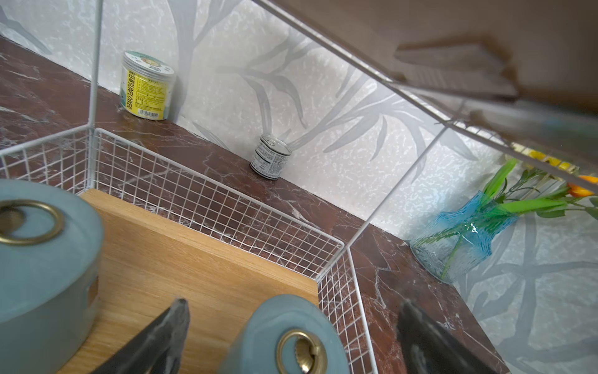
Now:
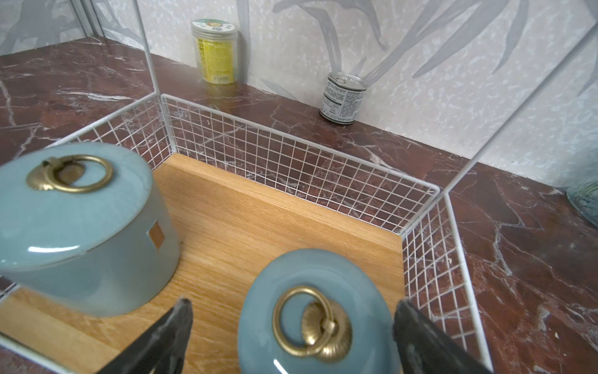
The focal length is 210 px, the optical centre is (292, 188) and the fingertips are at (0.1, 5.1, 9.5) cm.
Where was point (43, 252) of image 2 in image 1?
out of view
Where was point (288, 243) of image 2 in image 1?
[223, 292]
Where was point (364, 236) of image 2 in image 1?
[289, 282]
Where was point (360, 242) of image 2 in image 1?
[286, 288]
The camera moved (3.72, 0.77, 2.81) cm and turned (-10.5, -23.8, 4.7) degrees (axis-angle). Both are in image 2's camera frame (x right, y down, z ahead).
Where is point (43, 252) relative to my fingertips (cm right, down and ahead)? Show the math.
In image 1: out of view, so can't triangulate
Depth ≈ 9.5 cm
Right of the camera ≈ -11.3 cm
Down from the camera ≈ 2.7 cm
Offset = (right, down, depth) - fingertips = (-11.3, 2.7, 9.5) - (0.1, 5.1, 9.5) = (-11.4, -2.4, 0.0) cm
If I closed now, would that point be between the fingertips? no
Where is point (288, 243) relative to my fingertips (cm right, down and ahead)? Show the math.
In image 1: (223, 292)
Lens distortion: small
Corrected for the turn = (223, 292) rotated by (10.5, 23.8, -4.7) degrees = (321, 246)
Shift in x = 321 - 288 = 33 px
Pixels from centre = 321 - 292 = 29 px
Depth = (focal length × move right - pixels from centre × move ahead) / shift = (210 × 3.72 - 29 × 2.81) / 33 = (781.2 - 81.49) / 33 = 699.71 / 33 = 21.2 cm
Right of the camera ≈ -0.4 cm
Down from the camera ≈ 5.1 cm
Offset = (right, down, depth) - fingertips = (-0.4, 5.1, 21.2) - (0.1, 5.1, 9.5) = (-0.5, 0.0, 11.7) cm
If I closed now, would that point be between the fingertips? no
